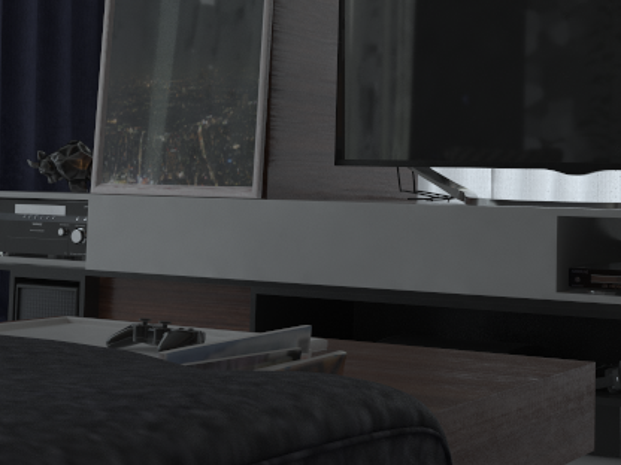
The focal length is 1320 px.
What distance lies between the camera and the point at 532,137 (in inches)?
116

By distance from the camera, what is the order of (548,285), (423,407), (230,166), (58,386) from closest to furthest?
(58,386)
(423,407)
(548,285)
(230,166)

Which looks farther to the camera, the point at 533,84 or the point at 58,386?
the point at 533,84

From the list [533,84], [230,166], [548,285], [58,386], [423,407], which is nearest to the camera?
[58,386]

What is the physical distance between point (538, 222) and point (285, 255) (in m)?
0.62

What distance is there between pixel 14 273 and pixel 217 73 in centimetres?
78

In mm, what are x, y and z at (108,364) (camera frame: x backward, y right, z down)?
(-242, -36, 23)

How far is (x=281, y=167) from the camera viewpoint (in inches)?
125

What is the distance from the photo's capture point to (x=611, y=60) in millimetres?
2839

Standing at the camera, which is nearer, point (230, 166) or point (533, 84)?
point (533, 84)

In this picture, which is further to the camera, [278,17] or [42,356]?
[278,17]

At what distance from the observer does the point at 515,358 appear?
1.54 m

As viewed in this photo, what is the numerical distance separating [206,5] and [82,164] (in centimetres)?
76

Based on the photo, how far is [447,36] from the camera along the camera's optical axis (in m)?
3.05

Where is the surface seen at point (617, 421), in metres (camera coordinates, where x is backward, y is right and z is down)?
(-2.70, 0.62, 0.38)

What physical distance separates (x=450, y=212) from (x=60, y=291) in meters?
1.11

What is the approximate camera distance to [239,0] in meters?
3.15

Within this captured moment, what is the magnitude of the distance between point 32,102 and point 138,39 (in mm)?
1559

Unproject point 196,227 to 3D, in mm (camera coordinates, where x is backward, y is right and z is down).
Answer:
(-3172, -271, -15)

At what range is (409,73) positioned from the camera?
10.2 ft

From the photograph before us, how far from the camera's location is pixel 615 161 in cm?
284

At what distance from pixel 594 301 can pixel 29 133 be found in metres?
2.66

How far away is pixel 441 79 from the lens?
3.06 meters
